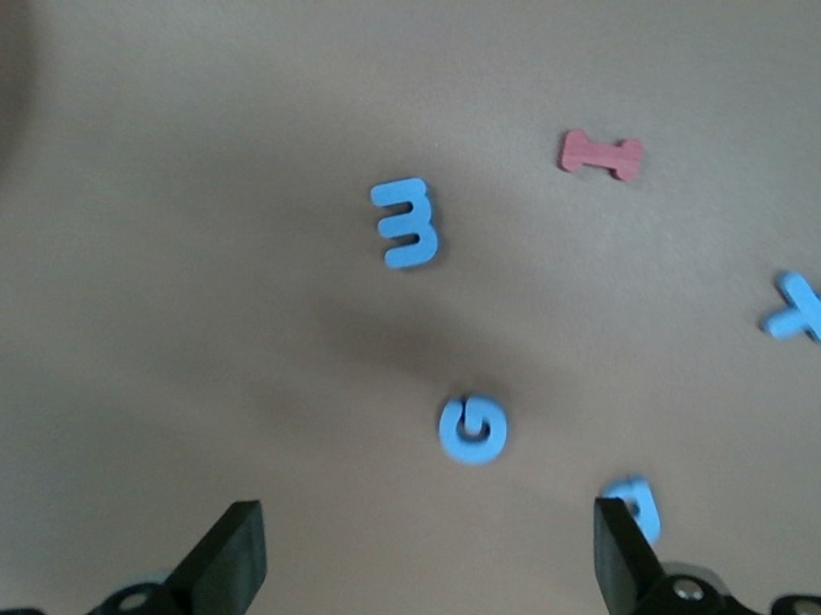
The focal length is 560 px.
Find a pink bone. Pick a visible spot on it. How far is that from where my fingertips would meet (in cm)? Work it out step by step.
Where the fingertips would meet: pixel (430, 508), depth ~ 16.4 cm
Pink bone: pixel (602, 155), depth ~ 23.6 cm
Ahead = object depth - fingertip depth = 23.6 - 16.4 = 7.2 cm
Right of the fingertips ~ 6.8 cm
Down from the fingertips ~ -12.2 cm
Total distance = sqrt(ahead**2 + right**2 + down**2) = sqrt(7.2**2 + 6.8**2 + (-12.2)**2) = 15.7 cm
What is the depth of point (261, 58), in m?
0.24
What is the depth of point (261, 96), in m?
0.24
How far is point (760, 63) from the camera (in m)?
0.23
